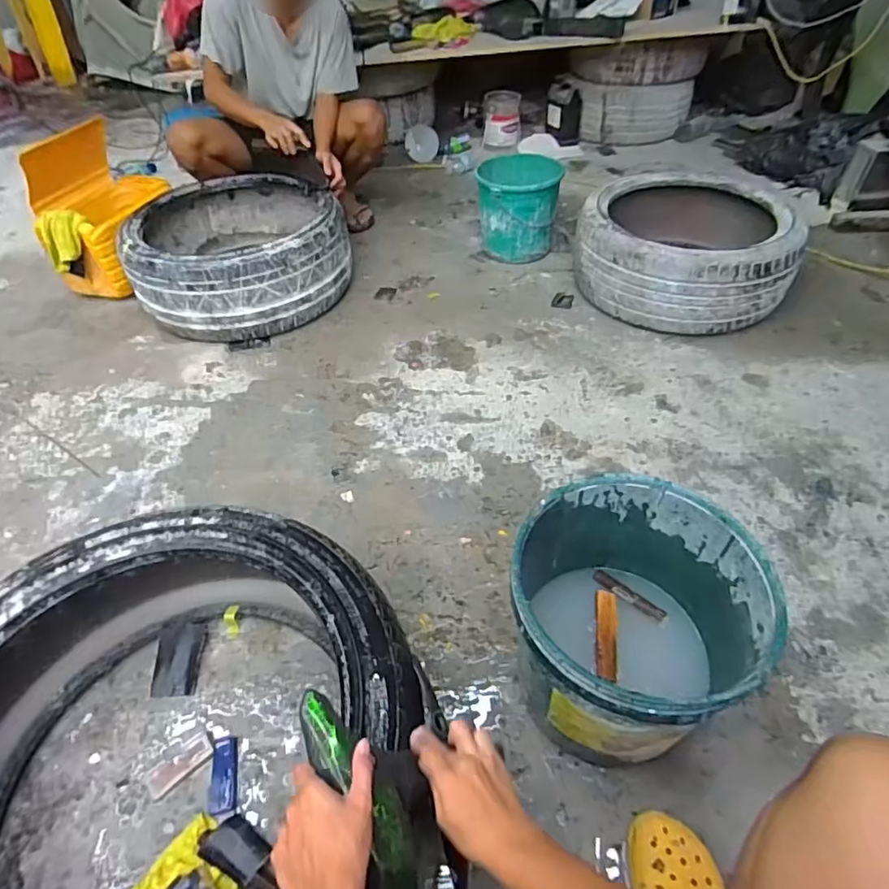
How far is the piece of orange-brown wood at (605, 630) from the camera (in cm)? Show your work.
Endpoints: (607, 590), (606, 680)
Actual size ≈ 13.3 cm
Apparent size = √((607 - 606)² + (680 - 590)²) = 90 px
Focal length ≈ 560 px
Depth = focal length · actual size / apparent size = 560 · 13.3 / 90 = 82.8 cm
